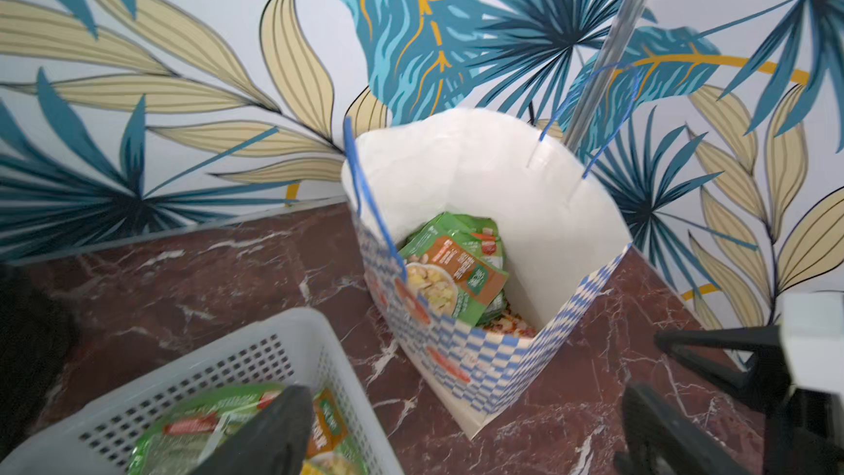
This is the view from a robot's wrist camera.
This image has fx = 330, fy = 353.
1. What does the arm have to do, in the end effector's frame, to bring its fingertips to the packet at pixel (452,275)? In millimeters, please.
Left by 20 millimeters / down by 204 millimeters / forward by 325 millimeters
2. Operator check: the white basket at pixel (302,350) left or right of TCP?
Left
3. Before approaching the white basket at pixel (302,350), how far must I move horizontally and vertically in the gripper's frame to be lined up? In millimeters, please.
Left by 200 millimeters / down by 234 millimeters
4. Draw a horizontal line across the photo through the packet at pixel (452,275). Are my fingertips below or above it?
Below
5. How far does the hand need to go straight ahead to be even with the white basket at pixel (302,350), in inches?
Roughly 9 inches
